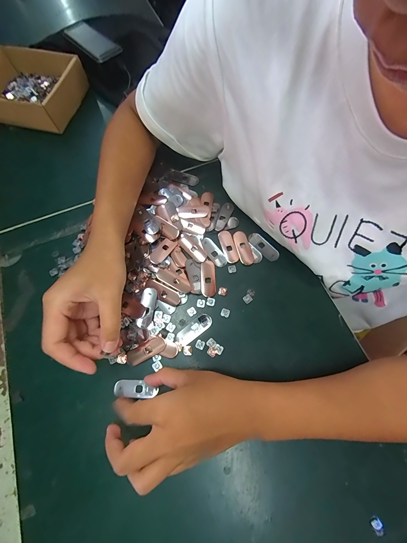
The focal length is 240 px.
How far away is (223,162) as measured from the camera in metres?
0.318

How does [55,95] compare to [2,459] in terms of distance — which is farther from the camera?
[55,95]

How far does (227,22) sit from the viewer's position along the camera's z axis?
0.608 ft

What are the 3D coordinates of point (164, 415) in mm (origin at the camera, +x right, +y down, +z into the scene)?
(-34, 126, 211)

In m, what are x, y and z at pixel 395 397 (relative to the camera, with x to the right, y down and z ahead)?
(0.174, 0.114, 0.218)

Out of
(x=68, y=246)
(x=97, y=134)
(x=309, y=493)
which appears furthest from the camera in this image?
(x=97, y=134)

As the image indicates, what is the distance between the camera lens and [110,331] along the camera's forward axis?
0.750 feet

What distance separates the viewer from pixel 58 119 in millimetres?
412

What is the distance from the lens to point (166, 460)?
8.17 inches

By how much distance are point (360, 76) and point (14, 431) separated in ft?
1.477

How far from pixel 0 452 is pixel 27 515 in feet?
0.222

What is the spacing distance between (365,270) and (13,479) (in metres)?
0.435

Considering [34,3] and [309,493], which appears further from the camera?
[34,3]

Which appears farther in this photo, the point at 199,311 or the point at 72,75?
the point at 72,75

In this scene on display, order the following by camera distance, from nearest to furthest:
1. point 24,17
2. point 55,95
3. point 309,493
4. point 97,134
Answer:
point 309,493, point 55,95, point 97,134, point 24,17

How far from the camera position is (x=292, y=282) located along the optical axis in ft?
1.037

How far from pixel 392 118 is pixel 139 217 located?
0.288 meters

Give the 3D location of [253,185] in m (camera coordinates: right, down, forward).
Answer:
(0.058, -0.100, 0.282)

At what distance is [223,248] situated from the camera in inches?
13.13

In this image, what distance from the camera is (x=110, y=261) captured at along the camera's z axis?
240mm

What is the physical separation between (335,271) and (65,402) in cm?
34.9

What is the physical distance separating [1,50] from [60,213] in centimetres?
34.4

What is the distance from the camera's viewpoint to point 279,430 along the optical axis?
0.709 ft
